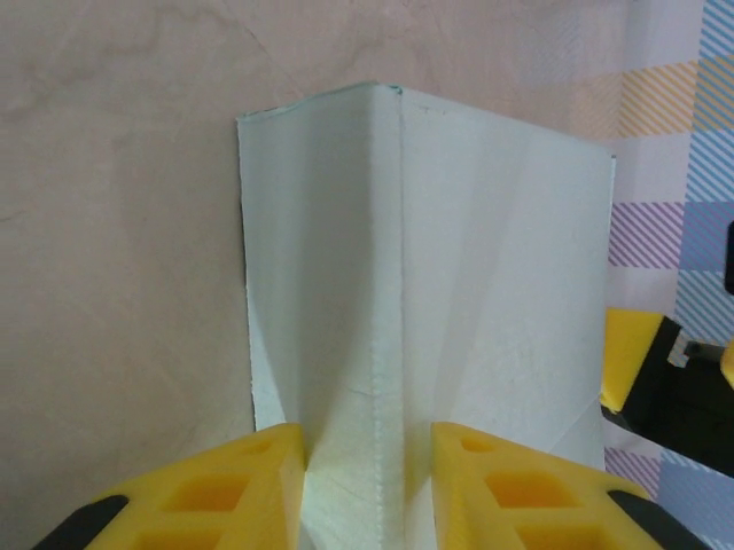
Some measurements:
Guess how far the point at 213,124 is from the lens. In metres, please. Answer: 0.093 m.
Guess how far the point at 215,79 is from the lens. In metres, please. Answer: 0.093 m.
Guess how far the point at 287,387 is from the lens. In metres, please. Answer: 0.094 m.
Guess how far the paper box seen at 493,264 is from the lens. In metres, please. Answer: 0.108 m.
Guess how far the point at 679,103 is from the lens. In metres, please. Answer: 0.569 m.
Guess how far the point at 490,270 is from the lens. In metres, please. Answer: 0.107 m.
